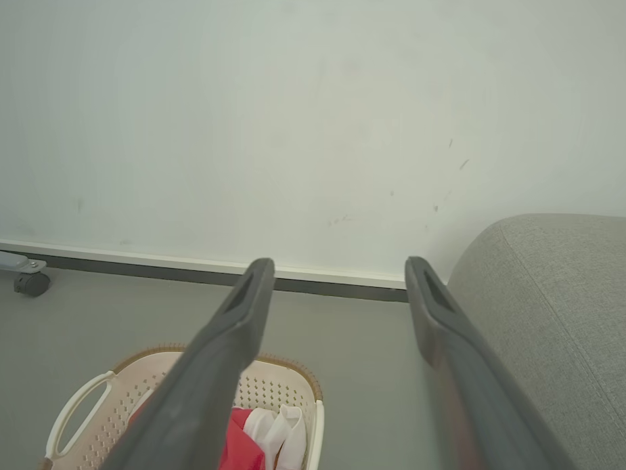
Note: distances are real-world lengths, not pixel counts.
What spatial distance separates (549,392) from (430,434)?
0.296 meters

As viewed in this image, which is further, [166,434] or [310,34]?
[310,34]

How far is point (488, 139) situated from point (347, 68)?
0.269 metres

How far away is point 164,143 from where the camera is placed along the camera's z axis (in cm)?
66.2

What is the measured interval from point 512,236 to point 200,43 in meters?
0.564

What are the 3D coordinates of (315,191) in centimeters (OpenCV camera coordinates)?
(0.6, -8.4, 65.9)

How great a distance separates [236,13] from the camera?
53.6 centimetres

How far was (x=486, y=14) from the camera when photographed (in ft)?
1.550

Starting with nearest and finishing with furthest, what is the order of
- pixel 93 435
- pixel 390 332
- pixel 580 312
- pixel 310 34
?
1. pixel 580 312
2. pixel 93 435
3. pixel 310 34
4. pixel 390 332

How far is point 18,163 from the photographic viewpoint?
0.738 m

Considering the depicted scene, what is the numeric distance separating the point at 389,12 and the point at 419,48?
68 mm

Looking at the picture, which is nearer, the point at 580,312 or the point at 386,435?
the point at 580,312

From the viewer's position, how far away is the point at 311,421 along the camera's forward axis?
1.395ft

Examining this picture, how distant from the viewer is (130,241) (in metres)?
0.795

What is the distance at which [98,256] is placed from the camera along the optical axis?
0.820 meters

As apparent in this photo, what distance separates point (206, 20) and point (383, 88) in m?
0.296

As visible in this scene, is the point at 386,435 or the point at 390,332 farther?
the point at 390,332

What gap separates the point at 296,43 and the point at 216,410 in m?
0.578

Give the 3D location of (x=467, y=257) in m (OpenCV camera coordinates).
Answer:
(0.245, 0.034, 0.495)

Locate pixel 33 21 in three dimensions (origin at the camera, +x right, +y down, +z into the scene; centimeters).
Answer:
(-46.4, -35.5, 59.2)

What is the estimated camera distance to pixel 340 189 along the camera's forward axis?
64.7cm

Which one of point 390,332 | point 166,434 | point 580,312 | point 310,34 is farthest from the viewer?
point 390,332

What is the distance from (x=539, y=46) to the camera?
0.476 metres
